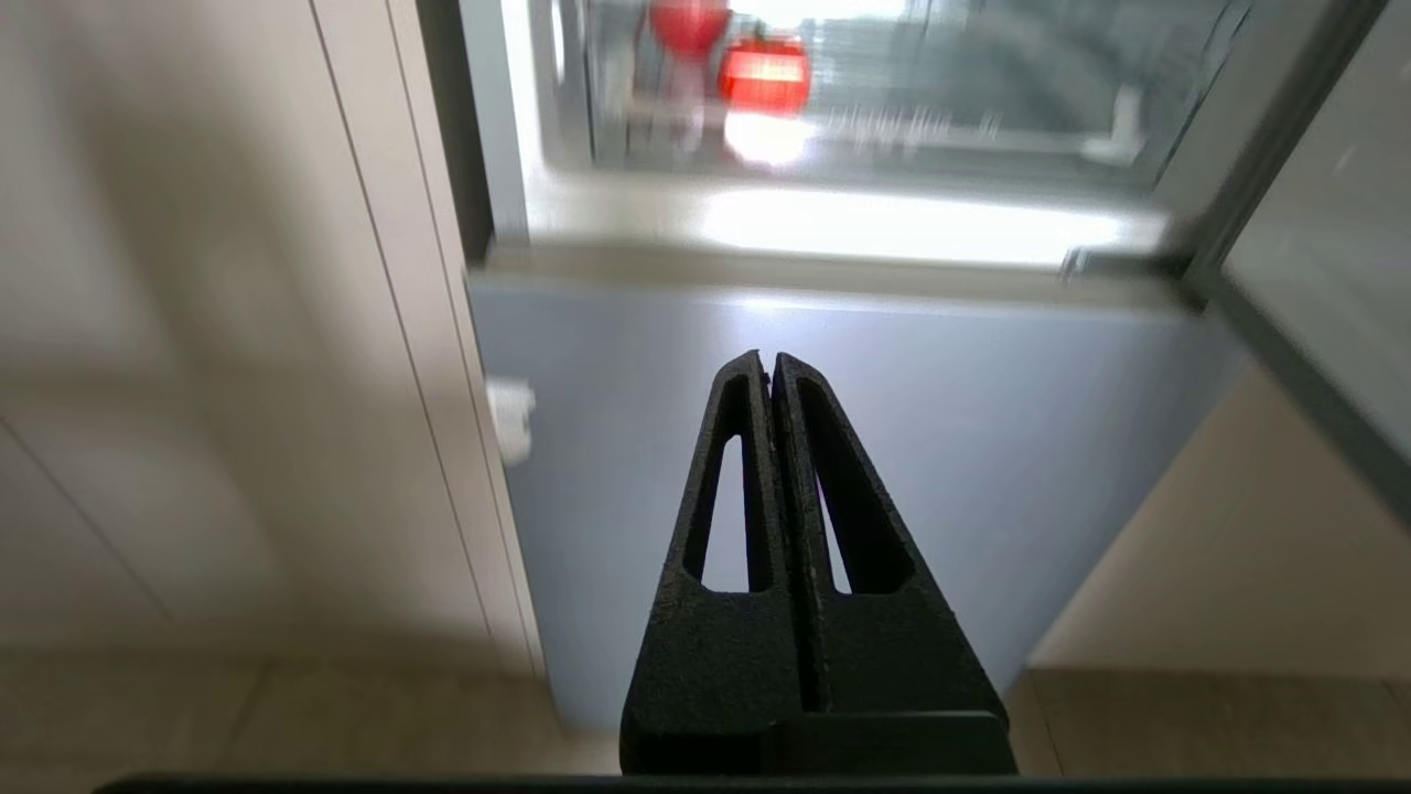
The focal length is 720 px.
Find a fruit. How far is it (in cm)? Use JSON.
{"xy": [764, 74], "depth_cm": 57.5}
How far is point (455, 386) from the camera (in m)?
0.706
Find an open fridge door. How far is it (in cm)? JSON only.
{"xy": [1322, 275], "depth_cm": 43.4}
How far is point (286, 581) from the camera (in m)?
0.941
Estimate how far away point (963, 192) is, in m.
0.553
